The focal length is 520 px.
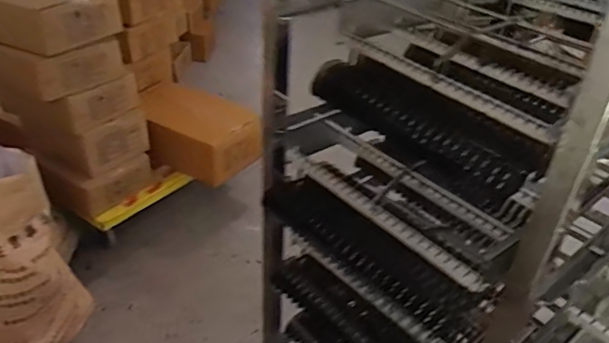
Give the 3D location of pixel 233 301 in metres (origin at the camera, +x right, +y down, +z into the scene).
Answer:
(-0.260, 0.480, 1.899)

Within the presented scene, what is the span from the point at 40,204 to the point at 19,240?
0.102m

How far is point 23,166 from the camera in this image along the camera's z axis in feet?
4.626

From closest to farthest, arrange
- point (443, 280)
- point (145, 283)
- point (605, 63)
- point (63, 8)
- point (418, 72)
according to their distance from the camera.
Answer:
point (605, 63) < point (418, 72) < point (443, 280) < point (63, 8) < point (145, 283)

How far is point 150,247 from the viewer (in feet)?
6.408

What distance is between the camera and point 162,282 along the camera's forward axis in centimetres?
189.0

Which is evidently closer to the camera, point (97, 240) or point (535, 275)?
point (535, 275)

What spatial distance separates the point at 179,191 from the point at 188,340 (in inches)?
23.69

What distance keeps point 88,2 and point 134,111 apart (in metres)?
0.419

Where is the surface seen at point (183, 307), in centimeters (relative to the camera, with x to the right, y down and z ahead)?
(-43.4, 49.0, 185.4)

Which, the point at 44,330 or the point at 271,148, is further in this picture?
the point at 44,330

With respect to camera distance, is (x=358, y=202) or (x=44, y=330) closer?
(x=358, y=202)

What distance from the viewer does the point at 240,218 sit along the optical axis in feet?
6.999

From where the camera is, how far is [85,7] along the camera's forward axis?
1.491m

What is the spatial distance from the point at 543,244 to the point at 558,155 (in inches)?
3.18

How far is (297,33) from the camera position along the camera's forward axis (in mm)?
617

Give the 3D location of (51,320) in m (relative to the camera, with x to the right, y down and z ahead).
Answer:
(-0.719, 0.424, 1.469)

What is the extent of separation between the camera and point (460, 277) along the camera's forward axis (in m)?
0.528

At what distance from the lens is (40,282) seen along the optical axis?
4.526 feet

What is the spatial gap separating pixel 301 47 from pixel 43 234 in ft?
3.489

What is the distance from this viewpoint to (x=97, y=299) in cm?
184.5

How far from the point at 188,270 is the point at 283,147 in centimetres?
138.4

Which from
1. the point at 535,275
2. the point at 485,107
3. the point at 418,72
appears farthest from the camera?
the point at 418,72
